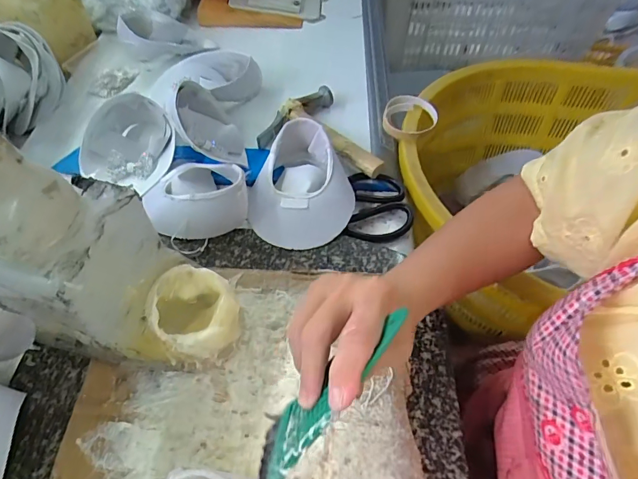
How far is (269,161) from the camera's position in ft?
1.61

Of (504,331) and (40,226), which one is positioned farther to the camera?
(504,331)

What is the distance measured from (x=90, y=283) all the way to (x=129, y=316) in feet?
0.17

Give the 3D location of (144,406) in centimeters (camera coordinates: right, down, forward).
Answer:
(-14.3, 13.6, 32.6)

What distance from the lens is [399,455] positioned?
32.0 cm

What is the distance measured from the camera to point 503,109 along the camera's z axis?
738mm

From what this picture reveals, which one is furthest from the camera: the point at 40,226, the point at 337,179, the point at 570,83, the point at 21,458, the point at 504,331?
the point at 570,83

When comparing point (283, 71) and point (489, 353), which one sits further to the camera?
point (283, 71)

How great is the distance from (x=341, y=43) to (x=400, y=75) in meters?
0.38

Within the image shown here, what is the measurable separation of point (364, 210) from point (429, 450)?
266 millimetres

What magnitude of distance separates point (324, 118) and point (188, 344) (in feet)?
1.35

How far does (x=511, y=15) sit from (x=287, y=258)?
49.94 inches

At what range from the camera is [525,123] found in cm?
77.1

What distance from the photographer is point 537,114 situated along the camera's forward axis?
759 millimetres

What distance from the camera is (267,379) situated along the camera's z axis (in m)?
0.34

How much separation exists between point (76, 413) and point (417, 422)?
0.908ft

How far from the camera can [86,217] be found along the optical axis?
0.980 ft

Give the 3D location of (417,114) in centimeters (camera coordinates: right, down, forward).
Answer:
(14.3, -18.3, 61.3)

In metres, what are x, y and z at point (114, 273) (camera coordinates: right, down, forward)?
(-0.159, 0.026, 0.308)

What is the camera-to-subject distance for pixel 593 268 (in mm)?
314

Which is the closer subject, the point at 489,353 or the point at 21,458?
the point at 21,458

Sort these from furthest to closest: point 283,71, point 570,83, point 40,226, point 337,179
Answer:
point 283,71, point 570,83, point 337,179, point 40,226

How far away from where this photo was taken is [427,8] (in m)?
1.29
